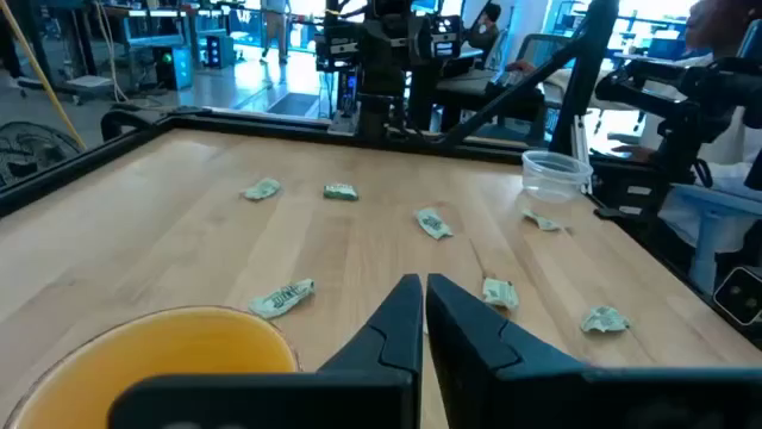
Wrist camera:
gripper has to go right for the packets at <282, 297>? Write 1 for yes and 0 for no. 0
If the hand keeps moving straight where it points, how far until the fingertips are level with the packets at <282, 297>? It's 18.8 centimetres.
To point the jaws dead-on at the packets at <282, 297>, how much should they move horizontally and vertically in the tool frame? It's 9.7 centimetres to the left and 11.9 centimetres down in the gripper's frame.
